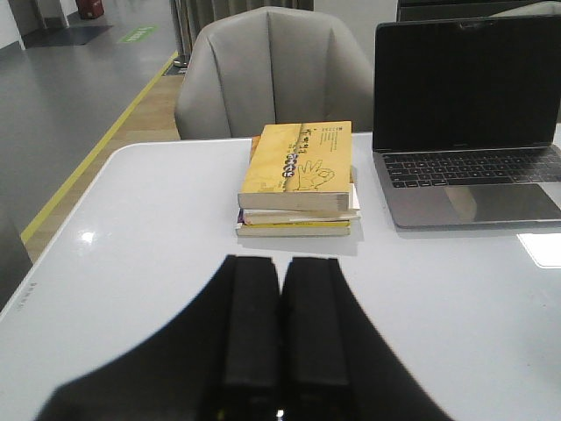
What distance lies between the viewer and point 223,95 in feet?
3.406

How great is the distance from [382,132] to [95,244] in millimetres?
479

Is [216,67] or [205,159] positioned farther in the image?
[216,67]

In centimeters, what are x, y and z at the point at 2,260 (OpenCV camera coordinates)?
(-43.3, 10.8, 67.4)

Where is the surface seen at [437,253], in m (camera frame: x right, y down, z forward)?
(0.194, 0.078, 0.536)

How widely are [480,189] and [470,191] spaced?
1.7 cm

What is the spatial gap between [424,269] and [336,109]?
0.612 meters

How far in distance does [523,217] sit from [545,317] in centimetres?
16.2

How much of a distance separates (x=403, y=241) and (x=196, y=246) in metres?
0.272

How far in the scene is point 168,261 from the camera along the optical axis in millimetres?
553

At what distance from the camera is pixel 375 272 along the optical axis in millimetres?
516

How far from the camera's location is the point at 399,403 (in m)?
0.065

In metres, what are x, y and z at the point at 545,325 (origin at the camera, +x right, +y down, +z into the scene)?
(0.268, 0.136, 0.439)

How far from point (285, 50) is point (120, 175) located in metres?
0.519

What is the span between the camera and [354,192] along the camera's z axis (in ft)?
1.951

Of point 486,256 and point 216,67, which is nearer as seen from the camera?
point 486,256

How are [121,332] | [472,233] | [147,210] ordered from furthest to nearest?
[147,210] → [472,233] → [121,332]

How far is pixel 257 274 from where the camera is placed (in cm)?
10.4

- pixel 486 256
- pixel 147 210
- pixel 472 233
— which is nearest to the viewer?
pixel 486 256

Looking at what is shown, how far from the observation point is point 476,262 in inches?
20.44

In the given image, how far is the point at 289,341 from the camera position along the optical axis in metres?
0.079

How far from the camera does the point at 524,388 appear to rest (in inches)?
15.22

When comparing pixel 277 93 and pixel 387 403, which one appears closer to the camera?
pixel 387 403
